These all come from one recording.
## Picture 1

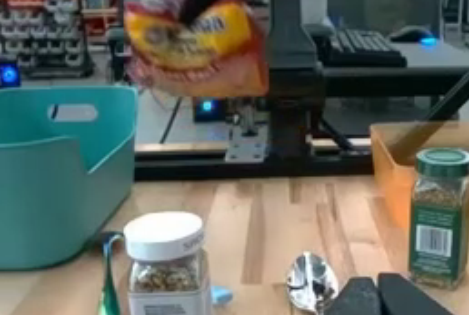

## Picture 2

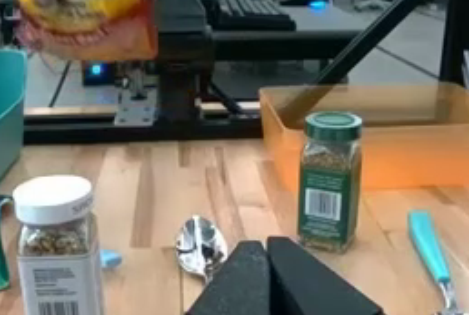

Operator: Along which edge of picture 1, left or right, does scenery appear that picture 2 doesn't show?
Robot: left
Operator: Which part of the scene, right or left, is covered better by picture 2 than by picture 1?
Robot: right
